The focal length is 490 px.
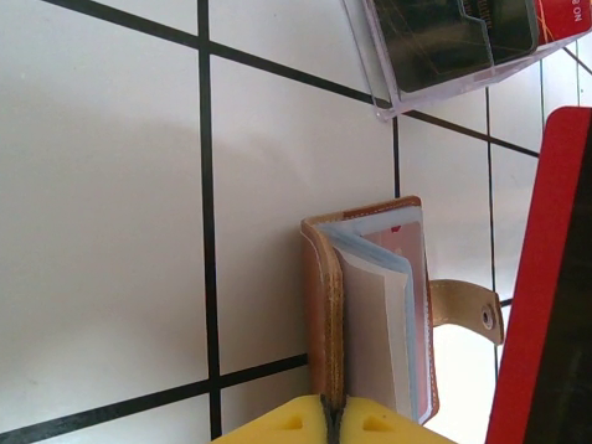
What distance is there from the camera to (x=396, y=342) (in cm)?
9.2

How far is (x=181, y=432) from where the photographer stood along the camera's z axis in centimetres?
13.5

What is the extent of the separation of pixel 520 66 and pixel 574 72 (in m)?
0.288

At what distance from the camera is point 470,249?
0.872 feet

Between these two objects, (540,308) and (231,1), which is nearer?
(540,308)

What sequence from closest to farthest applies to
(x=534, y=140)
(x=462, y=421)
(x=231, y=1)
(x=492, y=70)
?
(x=231, y=1), (x=492, y=70), (x=462, y=421), (x=534, y=140)

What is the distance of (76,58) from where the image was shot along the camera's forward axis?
12.3 centimetres

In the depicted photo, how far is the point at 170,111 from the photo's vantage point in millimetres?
140

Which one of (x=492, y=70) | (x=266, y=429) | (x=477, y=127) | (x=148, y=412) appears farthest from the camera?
(x=477, y=127)

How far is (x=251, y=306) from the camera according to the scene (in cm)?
15.6

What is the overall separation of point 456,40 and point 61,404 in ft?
0.588

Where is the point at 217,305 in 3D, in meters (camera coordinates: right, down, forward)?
(-0.023, 0.025, 0.147)

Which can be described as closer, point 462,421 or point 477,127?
point 462,421

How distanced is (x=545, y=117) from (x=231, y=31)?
29.5cm

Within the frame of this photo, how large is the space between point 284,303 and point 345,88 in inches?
3.48

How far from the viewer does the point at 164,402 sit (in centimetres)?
13.2

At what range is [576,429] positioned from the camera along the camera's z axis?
0.078m

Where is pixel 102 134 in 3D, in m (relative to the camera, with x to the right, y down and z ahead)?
(-0.048, -0.022, 0.126)

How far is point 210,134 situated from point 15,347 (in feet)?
0.249

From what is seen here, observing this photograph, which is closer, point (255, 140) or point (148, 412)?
point (148, 412)

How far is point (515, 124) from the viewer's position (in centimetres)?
32.0

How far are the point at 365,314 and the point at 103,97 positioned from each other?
85 mm

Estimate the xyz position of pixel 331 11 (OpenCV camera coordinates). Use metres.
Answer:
(0.014, -0.081, 0.192)
